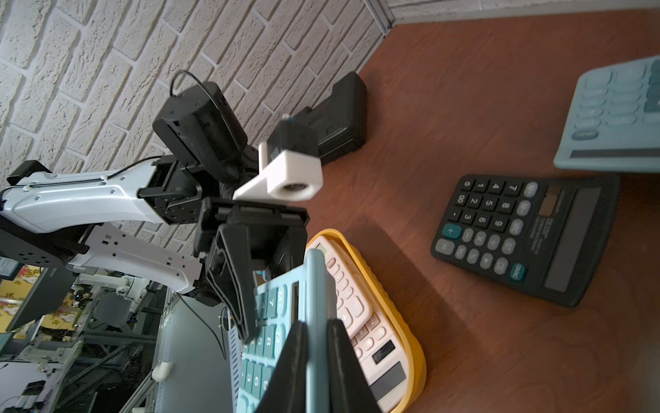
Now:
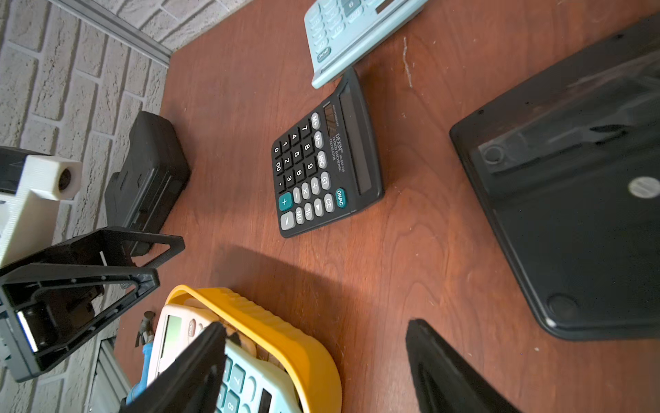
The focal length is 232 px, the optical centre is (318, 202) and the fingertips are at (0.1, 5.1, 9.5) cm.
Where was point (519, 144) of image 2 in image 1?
out of view
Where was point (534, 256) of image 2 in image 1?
out of view
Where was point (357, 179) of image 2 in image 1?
[548, 271]
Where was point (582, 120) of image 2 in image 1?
out of view
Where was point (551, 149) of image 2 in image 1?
out of view
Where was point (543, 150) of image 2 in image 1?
out of view
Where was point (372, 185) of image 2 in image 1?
[567, 291]
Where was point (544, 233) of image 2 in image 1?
out of view
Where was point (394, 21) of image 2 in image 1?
out of view
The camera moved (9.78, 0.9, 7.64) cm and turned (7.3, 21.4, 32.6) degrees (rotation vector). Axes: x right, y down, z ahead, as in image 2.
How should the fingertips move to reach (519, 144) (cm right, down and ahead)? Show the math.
Match in image 1: out of view, so can't triangulate
Depth: about 13.2 cm
Right of the camera: about 11.5 cm
Down from the camera: about -3.1 cm
Offset = (right, down, depth) - fingertips = (11.5, -3.1, 13.2) - (0.1, 5.1, 9.5) = (11.4, -8.2, 3.7) cm
Between the fingers? no
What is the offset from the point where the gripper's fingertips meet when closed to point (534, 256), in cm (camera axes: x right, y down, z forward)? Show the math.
Match in image 1: out of view, so can't triangulate
Depth: about 13.0 cm
Right of the camera: about 12.2 cm
Down from the camera: about 2.8 cm
Offset = (right, down, depth) - fingertips = (12.2, 2.8, 13.0) - (0.1, 5.1, 9.5) = (12.1, -2.3, 3.5) cm
Between the fingers? no
